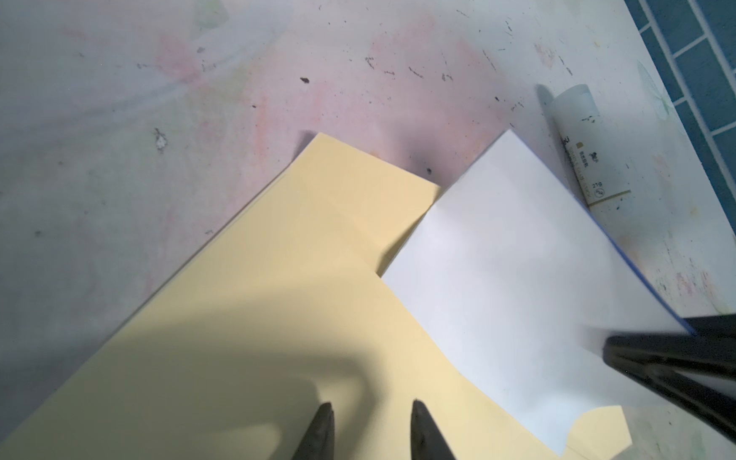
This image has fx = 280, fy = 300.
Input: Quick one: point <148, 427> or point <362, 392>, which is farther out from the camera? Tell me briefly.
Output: Farther: point <362, 392>
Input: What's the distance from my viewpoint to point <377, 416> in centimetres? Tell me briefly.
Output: 10.2 cm.
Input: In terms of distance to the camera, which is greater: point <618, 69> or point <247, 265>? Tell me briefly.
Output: Point <618, 69>, I'd say.
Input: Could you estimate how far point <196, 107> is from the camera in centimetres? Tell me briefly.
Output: Roughly 11.1 cm from the viewpoint.
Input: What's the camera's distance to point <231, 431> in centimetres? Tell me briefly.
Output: 8.3 cm or so.
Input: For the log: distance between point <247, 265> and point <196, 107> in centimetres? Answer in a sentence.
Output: The distance is about 6.1 cm.
